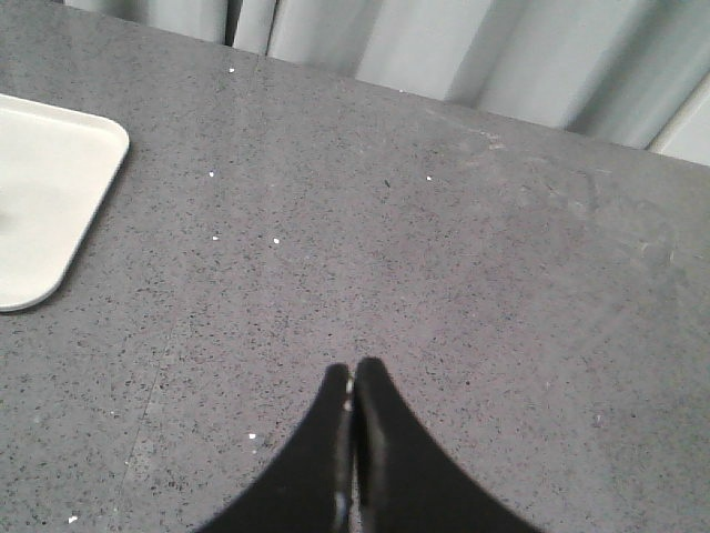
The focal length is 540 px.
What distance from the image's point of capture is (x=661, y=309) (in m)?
0.552

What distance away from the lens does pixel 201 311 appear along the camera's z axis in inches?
16.59

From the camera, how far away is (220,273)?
0.449 metres

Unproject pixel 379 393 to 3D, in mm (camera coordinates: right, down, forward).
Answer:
(5, 25, 96)

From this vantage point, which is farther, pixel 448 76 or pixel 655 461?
pixel 448 76

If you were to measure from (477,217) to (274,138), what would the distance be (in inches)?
9.09

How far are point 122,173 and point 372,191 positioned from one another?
238mm

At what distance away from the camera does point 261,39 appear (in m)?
0.673

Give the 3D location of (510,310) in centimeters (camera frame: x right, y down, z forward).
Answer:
(14.6, 5.2, 50.2)

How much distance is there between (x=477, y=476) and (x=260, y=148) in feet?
1.209

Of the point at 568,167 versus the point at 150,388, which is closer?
the point at 150,388

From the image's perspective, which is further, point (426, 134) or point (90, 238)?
point (426, 134)

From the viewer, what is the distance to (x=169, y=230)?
0.465 m

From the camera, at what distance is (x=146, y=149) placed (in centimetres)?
52.2

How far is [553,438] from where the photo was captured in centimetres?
42.5

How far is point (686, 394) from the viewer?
19.13 inches

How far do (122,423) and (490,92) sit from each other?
0.611 metres

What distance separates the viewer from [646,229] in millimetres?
637

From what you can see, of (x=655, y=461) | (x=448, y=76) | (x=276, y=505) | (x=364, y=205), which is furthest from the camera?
(x=448, y=76)

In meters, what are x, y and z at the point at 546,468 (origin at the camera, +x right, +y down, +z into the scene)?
(0.144, 0.158, 0.407)

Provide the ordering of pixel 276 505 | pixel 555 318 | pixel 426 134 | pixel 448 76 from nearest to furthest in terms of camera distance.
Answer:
pixel 276 505
pixel 555 318
pixel 426 134
pixel 448 76

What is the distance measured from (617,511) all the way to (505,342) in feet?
0.479

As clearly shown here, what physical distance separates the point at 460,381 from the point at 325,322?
0.118m
